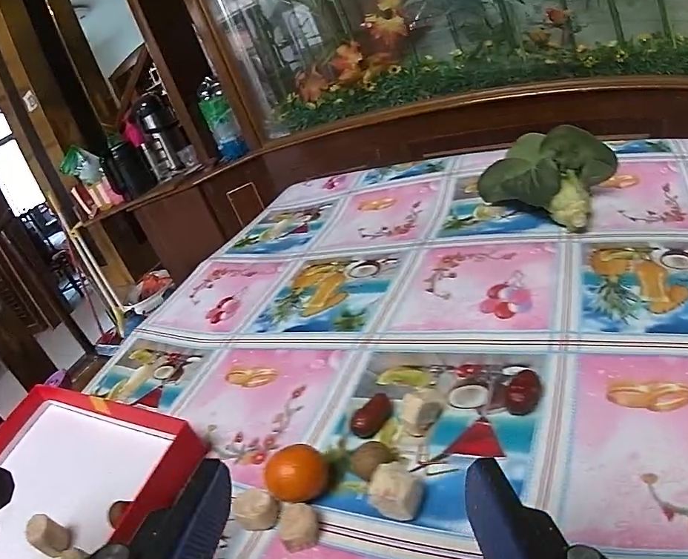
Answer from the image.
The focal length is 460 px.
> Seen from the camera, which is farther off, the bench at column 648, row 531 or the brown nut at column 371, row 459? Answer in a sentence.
Of the pair the bench at column 648, row 531 and the brown nut at column 371, row 459, the one farther out is the brown nut.
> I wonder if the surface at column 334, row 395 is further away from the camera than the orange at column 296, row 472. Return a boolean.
True
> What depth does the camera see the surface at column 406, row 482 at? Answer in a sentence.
Looking through the camera, the surface at column 406, row 482 is about 19.6 cm away.
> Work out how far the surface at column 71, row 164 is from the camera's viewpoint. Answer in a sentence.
From where the picture was taken, the surface at column 71, row 164 is about 173.7 cm away.
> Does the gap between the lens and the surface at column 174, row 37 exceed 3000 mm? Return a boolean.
False
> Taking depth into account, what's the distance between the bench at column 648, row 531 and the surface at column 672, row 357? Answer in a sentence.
The straight-line distance between the bench at column 648, row 531 and the surface at column 672, row 357 is 11.7 cm.
